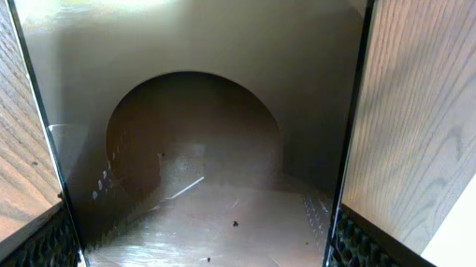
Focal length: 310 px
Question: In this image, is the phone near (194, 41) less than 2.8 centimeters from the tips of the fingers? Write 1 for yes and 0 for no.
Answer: 0

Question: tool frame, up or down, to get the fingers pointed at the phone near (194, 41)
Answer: up

